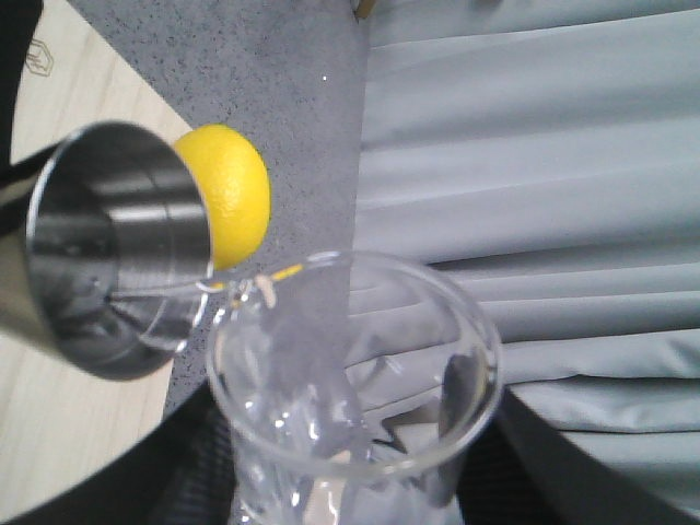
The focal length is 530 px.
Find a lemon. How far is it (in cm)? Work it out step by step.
Pixel: (231, 197)
Edges: (209, 125), (253, 253)
Apparent size = √((253 − 209)² + (253 − 125)²) = 135 px
Physical size ≈ 7.6 cm
Distance = focal length × physical size / apparent size = 530 × 7.6 / 135 = 29.8 cm
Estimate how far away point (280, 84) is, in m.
0.526
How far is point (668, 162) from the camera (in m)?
0.613
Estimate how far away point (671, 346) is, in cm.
51.2
